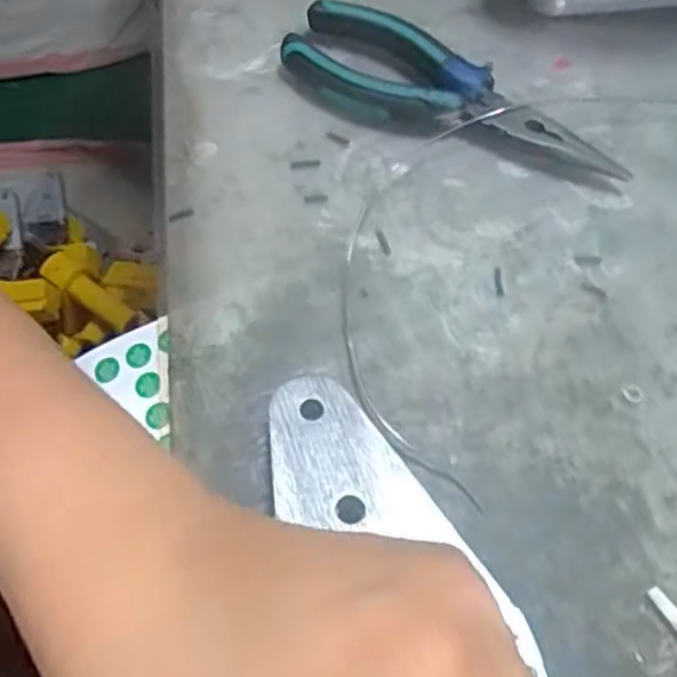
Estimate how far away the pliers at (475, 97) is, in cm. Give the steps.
Edge pixels: (307, 15), (632, 177)
True size across the view ≈ 16.2 cm
Size in pixels = √((632 - 307)² + (177 - 15)²) = 363 px
Focal length ≈ 760 px
Distance from the camera = focal length · true size / size in pixels = 760 · 16.2 / 363 = 33.9 cm
